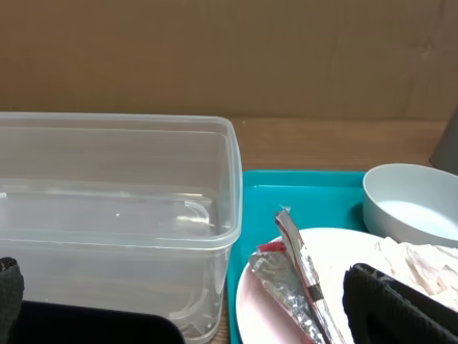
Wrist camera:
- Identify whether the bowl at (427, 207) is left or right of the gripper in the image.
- right
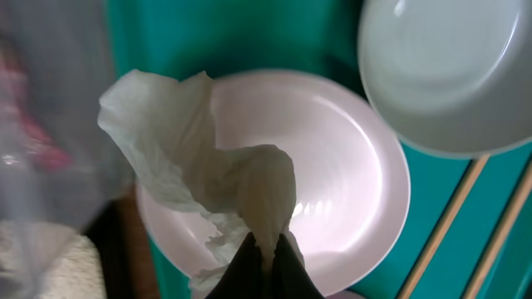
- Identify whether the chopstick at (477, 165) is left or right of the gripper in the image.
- right
